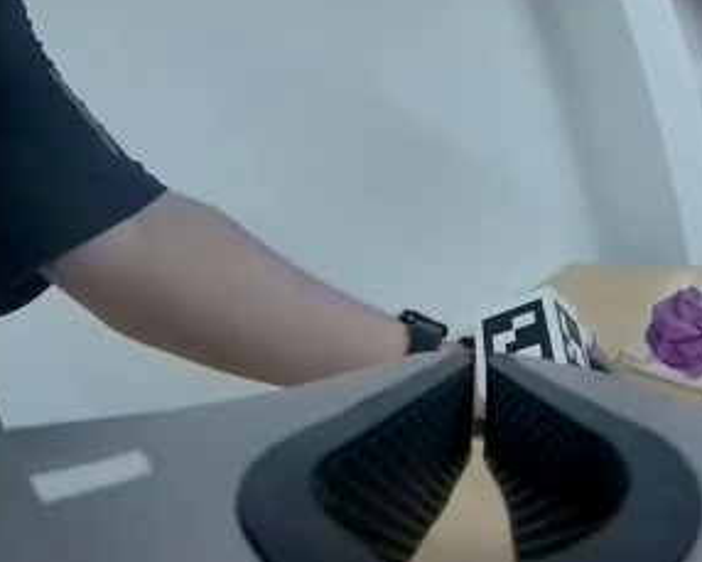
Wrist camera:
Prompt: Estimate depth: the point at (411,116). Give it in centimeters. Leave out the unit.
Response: 78.6

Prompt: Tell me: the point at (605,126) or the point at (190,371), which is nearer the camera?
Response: point at (190,371)

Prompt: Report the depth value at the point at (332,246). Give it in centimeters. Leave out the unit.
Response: 77.1

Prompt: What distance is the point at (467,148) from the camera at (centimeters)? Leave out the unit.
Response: 83.7

